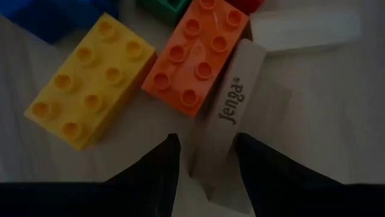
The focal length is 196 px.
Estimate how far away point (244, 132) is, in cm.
10.8
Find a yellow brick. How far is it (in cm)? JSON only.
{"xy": [87, 78], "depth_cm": 9.0}
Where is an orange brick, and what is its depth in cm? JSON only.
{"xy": [195, 57], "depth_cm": 9.4}
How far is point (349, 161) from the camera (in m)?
0.13
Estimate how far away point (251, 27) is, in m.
0.10
